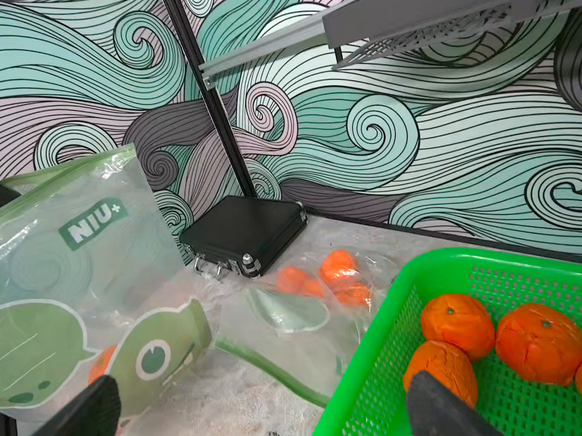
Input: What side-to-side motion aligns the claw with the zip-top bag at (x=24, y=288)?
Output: Left 20 cm
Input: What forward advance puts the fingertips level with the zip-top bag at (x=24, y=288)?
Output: 14 cm
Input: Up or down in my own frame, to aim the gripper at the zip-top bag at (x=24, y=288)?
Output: Down
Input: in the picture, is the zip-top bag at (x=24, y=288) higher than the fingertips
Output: Yes
